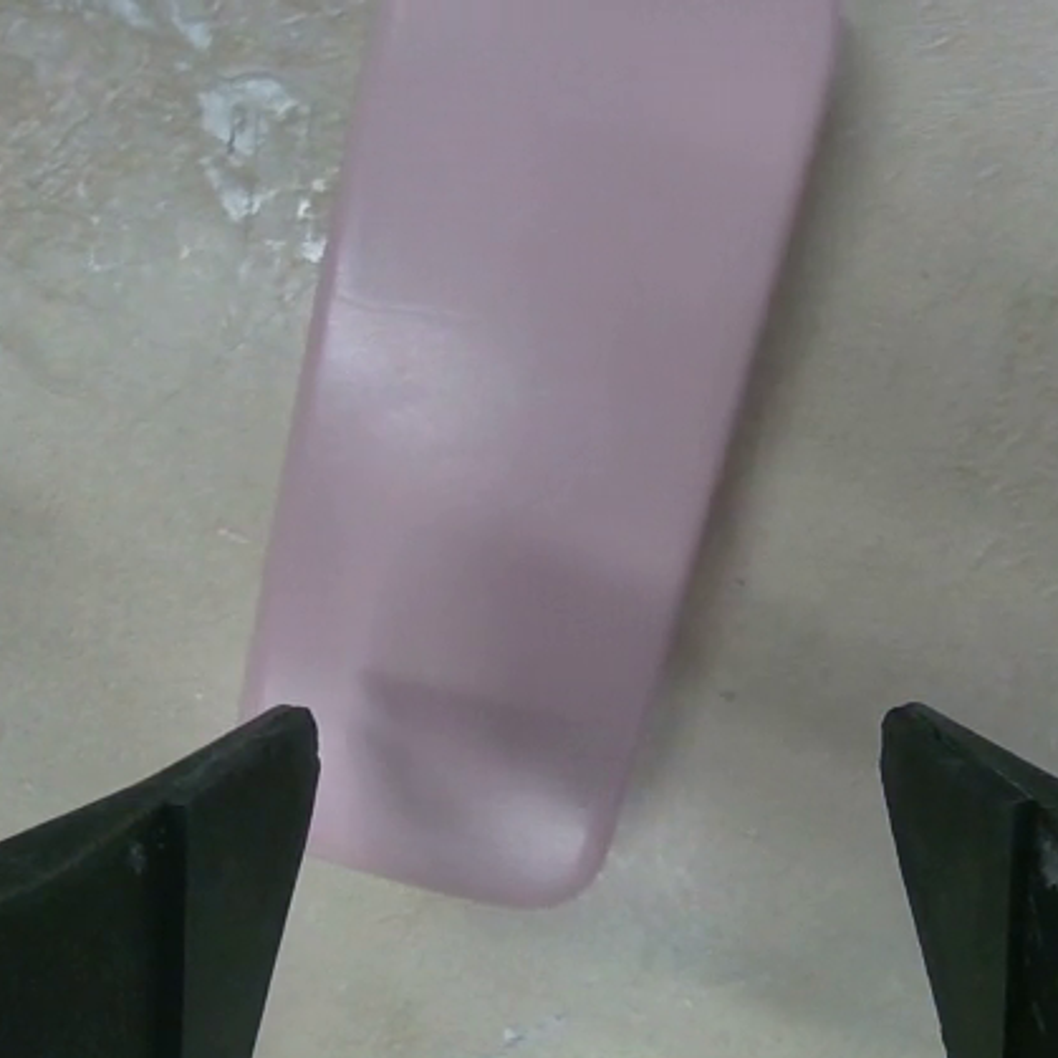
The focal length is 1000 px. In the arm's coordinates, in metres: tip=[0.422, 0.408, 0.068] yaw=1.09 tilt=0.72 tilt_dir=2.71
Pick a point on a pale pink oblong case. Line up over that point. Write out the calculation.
Pale pink oblong case: at (574, 175)
Going straight down, the gripper lands at: (603, 696)
Error right in the picture ~ -0.003 m
Error up in the picture ~ 0.081 m
Picture right, in the arm's axes = (cos(yaw), sin(yaw)) = (cos(1.09), sin(1.09)) = (0.462, 0.887)
Picture up, in the arm's axes = (-sin(yaw), cos(yaw)) = (-0.887, 0.462)
Move = error right * picture right + error up * picture up = -0.003 * (0.462, 0.887) + 0.081 * (-0.887, 0.462) = (-0.073, 0.035) m
Goal = tip + move = (0.422, 0.408) + (-0.073, 0.035) = (0.349, 0.443) m
Distance to move = sqrt((-0.073)**2 + 0.035**2) = 0.081 m
Already lined up (within 0.02 m)? 0.081 >= 0.02, so no
